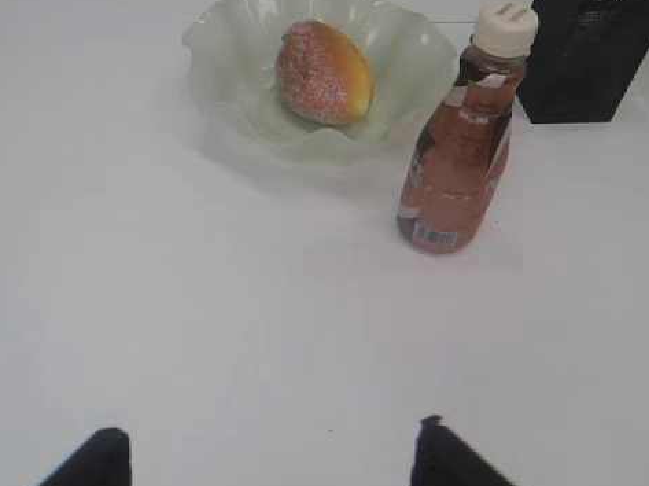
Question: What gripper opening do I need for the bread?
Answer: I'd say 7.9 cm.

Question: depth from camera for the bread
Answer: The camera is 50.3 cm from the bread.

